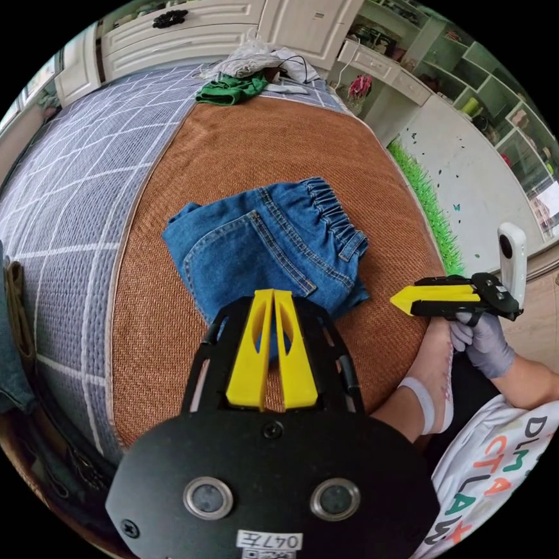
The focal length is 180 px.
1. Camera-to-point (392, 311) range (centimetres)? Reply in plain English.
About 39.0 cm.
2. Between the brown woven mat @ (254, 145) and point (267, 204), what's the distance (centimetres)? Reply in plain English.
Around 34.6 cm, point to point.
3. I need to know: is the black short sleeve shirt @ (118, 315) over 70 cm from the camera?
I can't see the black short sleeve shirt here.
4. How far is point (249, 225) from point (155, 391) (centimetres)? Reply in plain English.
Close to 36.3 cm.
